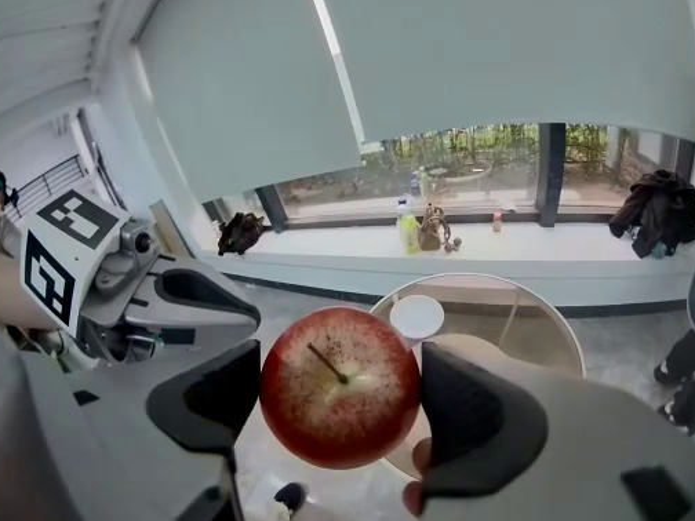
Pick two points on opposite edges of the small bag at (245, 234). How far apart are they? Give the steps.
True size ≈ 31.6 cm
Edges: (221, 234), (261, 234)
Apparent size = 261 - 221 = 40 px
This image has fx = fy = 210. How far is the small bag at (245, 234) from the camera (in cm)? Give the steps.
Depth = focal length · true size / apparent size = 210 · 31.6 / 40 = 165.9 cm
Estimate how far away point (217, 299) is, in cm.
18.2
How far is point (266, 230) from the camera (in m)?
1.72
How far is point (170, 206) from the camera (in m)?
1.77
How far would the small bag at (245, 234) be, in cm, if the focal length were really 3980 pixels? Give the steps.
Depth = focal length · true size / apparent size = 3980 · 31.6 / 40 = 3144.2 cm
